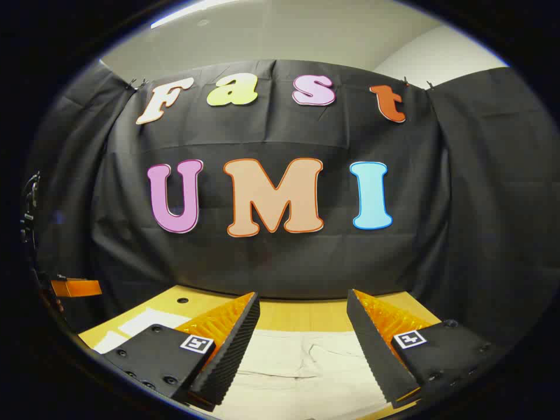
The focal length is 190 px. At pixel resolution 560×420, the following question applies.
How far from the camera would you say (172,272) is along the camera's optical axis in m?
0.660

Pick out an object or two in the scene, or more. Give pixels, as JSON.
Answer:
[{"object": "cloth", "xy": [300, 361]}]

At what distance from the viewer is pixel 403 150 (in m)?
0.643

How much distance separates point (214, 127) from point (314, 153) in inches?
15.97

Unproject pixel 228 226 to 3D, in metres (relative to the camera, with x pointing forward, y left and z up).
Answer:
(0.633, 0.179, -0.062)

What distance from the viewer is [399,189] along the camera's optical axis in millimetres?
628

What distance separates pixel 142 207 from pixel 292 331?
754 mm

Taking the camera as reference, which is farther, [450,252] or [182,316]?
[450,252]

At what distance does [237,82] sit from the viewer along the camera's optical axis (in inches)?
26.23

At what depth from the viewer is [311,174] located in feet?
2.075

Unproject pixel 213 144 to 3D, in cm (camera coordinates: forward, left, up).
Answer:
(63.3, 25.6, 27.8)

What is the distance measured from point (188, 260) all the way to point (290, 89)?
925 millimetres

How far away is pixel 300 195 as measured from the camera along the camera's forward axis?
630 mm

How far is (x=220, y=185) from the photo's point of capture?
2.063ft

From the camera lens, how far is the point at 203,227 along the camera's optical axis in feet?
2.083

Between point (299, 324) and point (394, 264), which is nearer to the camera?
point (299, 324)

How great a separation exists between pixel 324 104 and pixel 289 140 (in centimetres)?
28.5
